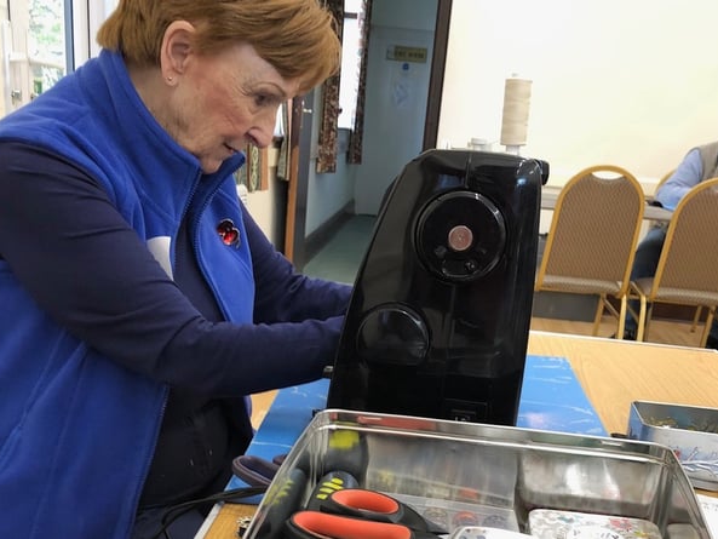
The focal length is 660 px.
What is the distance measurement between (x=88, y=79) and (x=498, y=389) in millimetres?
543

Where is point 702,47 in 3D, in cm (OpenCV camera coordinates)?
(187, -121, 363)

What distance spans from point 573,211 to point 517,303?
6.92 ft

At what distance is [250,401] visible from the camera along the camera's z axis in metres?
0.94

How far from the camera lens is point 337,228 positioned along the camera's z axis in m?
5.87

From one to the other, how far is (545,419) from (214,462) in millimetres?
411

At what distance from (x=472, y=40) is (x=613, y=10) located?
76 cm

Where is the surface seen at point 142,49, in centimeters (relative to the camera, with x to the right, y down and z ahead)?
(-24, -25, 73)

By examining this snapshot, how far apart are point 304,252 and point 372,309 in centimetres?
361

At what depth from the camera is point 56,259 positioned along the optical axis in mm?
611

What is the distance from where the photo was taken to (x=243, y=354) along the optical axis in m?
0.65

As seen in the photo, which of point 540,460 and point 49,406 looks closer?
point 540,460

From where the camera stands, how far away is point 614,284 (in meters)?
2.71

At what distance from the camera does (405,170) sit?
0.61 m

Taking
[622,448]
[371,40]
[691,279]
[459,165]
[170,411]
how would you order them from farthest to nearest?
1. [371,40]
2. [691,279]
3. [170,411]
4. [459,165]
5. [622,448]

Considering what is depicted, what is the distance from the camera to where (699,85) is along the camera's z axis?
3664 mm

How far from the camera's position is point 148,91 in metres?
0.75

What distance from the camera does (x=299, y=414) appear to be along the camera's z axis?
2.60ft

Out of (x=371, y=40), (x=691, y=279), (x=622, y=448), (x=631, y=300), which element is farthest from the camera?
(x=371, y=40)

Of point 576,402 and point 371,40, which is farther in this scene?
point 371,40

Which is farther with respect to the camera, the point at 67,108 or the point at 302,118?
the point at 302,118

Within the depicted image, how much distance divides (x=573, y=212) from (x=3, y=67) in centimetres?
200

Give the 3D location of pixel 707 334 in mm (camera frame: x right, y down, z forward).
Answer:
(1503, 282, 2874)
